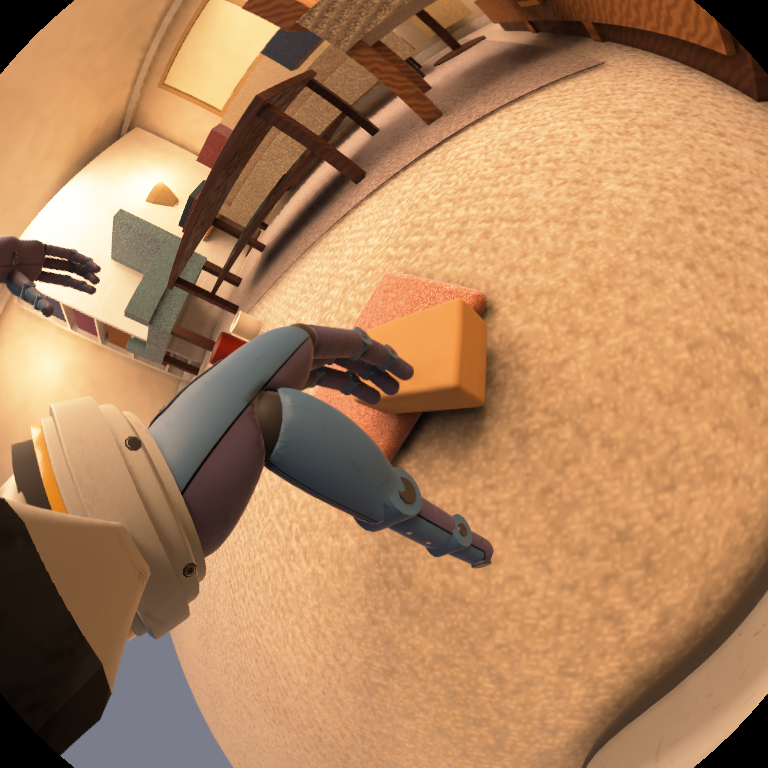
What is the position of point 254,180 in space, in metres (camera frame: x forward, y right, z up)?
(1.869, -1.057, 1.661)

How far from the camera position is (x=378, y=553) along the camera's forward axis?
1.030 feet

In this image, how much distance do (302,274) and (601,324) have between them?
86.4 centimetres

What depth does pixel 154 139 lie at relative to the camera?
1.913 metres

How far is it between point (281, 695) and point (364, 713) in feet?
0.840

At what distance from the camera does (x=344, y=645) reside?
0.287 metres

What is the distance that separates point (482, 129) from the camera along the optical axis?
47.0cm

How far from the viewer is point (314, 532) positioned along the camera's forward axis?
1.346ft

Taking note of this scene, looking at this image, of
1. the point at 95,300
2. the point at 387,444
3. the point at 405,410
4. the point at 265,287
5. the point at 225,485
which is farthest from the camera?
the point at 95,300

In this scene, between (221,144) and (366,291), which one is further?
(221,144)

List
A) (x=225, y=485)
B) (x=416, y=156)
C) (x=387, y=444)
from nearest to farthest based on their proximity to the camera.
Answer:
(x=225, y=485) < (x=387, y=444) < (x=416, y=156)

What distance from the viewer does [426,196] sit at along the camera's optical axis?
518 mm

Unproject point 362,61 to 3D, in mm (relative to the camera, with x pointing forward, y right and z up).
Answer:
(476, -60, 904)

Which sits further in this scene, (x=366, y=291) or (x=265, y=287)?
(x=265, y=287)

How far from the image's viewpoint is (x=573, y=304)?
24.7 centimetres

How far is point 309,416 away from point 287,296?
0.928 m

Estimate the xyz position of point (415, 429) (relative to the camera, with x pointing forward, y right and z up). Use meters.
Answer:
(0.344, 0.037, -0.053)

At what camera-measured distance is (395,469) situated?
11.0 cm

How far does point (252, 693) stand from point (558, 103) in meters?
1.439

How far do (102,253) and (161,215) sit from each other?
74.9 centimetres

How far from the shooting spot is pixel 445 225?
43.9cm

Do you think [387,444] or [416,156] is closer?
[387,444]

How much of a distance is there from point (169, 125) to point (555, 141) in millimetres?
4280
